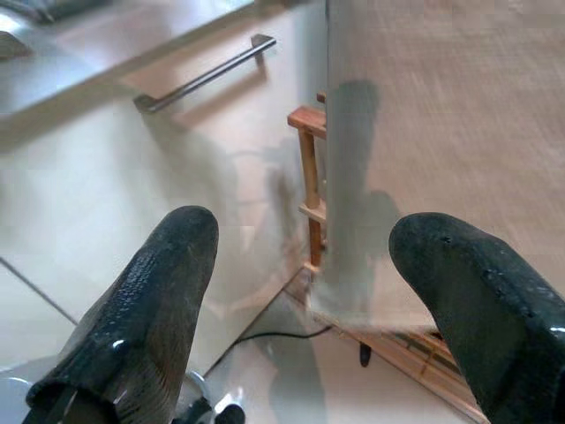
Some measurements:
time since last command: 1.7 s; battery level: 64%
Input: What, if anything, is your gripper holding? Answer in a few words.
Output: Nothing at all
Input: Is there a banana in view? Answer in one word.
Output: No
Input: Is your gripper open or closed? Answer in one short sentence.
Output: My gripper is open.
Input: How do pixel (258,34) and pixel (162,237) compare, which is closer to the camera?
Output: pixel (162,237)
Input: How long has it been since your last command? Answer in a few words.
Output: 1.7 seconds
